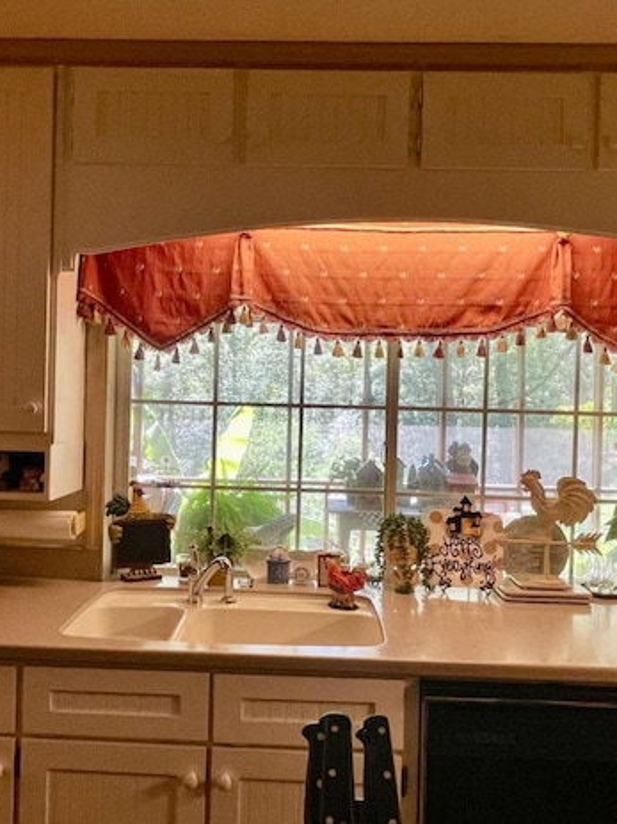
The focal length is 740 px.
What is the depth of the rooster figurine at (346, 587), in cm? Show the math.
Edge pixels: (336, 559), (336, 609)
Real size ≈ 15.2 cm
Size in the image = 609 - 559 = 50 px
Depth = focal length × real size / size in the image = 740 × 15.2 / 50 = 225.0 cm
